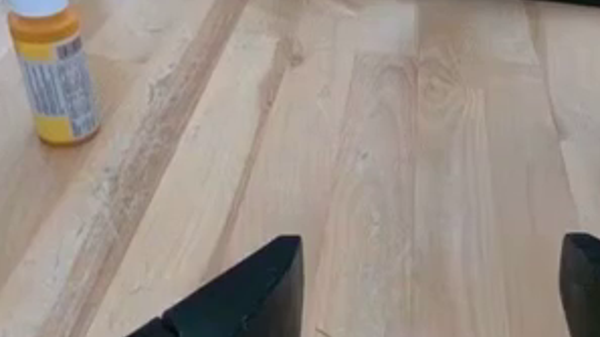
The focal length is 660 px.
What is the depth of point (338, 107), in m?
0.431
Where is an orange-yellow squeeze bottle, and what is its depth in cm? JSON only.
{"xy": [43, 17], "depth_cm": 32.7}
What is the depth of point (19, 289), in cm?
29.5
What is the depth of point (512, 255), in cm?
34.4
